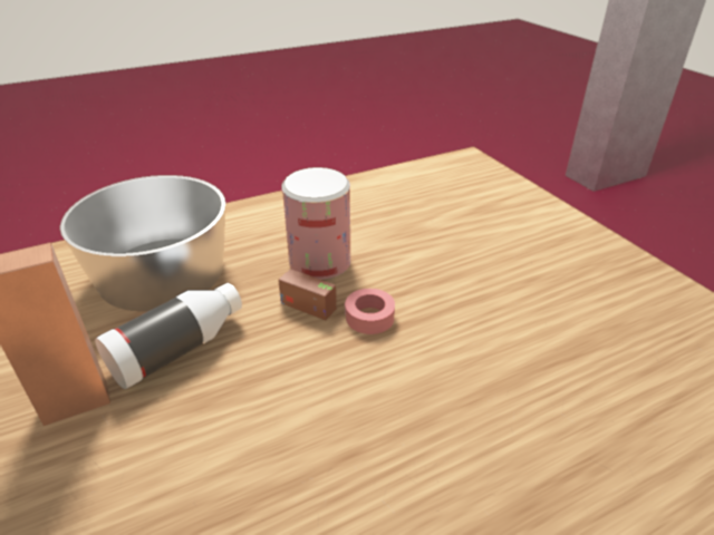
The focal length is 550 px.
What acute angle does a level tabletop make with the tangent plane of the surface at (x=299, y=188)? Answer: 2 degrees
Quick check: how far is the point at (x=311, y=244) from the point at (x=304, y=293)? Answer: 6.0 cm
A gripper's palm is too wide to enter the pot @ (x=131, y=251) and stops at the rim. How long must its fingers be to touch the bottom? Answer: 8.1 cm
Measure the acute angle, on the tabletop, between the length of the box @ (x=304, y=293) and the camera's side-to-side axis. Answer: 29 degrees
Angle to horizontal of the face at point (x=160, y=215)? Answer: 80 degrees
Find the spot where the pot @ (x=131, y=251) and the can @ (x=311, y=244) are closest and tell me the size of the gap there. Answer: 6.5 cm
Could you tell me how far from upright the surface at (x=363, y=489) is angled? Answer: 90 degrees
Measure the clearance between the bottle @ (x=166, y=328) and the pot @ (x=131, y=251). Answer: 2.8 cm
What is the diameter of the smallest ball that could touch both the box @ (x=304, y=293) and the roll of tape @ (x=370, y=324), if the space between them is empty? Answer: 1.2 cm
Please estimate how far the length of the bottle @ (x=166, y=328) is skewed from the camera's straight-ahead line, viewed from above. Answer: 44 degrees
